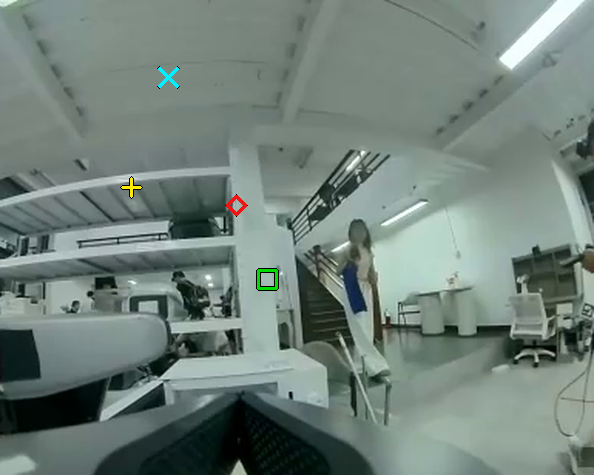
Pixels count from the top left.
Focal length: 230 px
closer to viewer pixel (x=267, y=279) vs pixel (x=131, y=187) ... Pixel (x=131, y=187).
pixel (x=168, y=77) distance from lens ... 154 cm.
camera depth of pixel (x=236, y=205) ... 122 cm.
